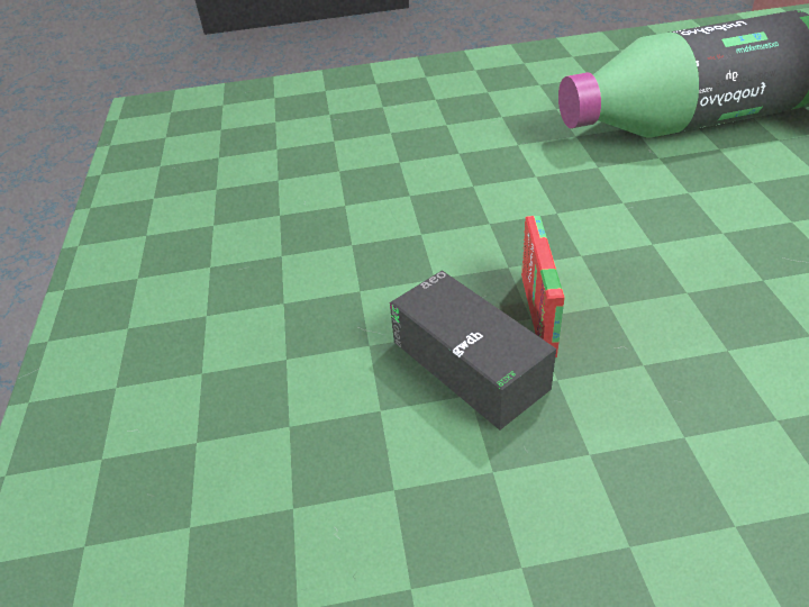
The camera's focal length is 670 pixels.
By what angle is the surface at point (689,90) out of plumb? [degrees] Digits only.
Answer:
19
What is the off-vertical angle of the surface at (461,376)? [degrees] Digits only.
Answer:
0
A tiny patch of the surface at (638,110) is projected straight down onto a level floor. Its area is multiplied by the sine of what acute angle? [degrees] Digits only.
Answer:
3
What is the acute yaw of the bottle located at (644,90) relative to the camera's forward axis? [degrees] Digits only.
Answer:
80
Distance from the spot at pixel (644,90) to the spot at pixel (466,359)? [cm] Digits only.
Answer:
21.6
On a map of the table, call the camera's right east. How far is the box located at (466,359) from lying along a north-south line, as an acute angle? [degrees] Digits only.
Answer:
36
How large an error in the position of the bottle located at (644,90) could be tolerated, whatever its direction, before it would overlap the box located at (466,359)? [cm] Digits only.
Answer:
15.2
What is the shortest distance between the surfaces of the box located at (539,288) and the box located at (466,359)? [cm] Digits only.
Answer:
1.0
